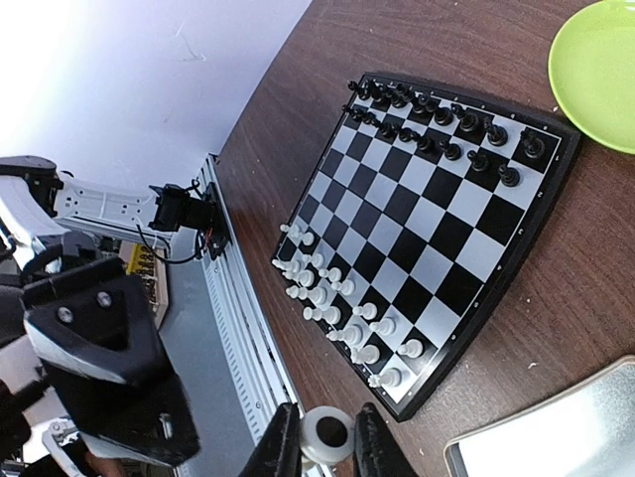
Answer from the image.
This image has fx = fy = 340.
The camera sees the surface at column 250, row 28 at a depth of 62.1 centimetres.
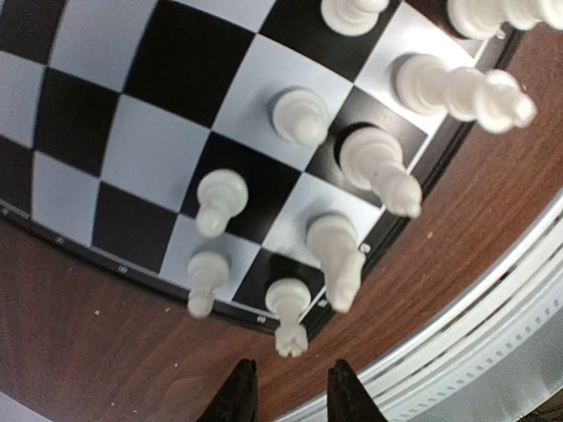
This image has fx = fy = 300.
The camera sees the surface at column 120, row 367 at a depth of 17.2 centimetres.
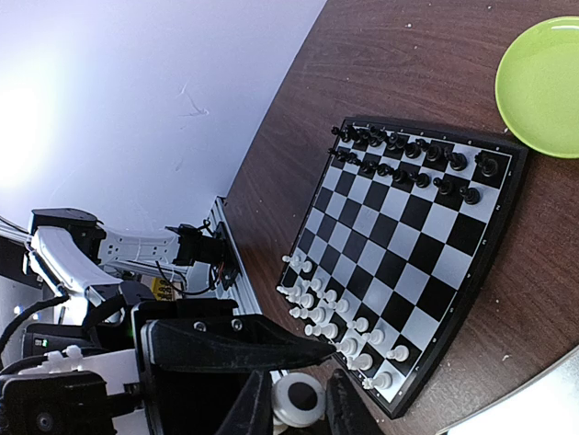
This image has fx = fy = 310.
The camera sees the surface at column 253, row 187 at a depth of 69.0 centimetres.
